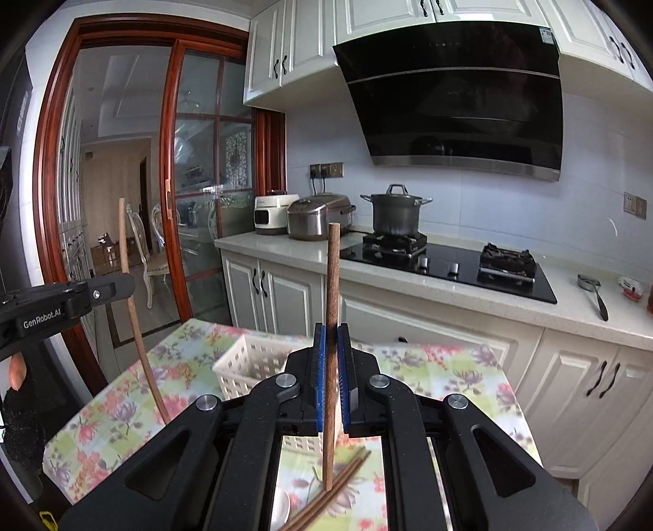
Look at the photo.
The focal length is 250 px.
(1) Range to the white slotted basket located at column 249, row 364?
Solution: 1.1 ft
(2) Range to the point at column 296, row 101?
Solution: 4.3 ft
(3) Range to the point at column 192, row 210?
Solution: 4.4 ft
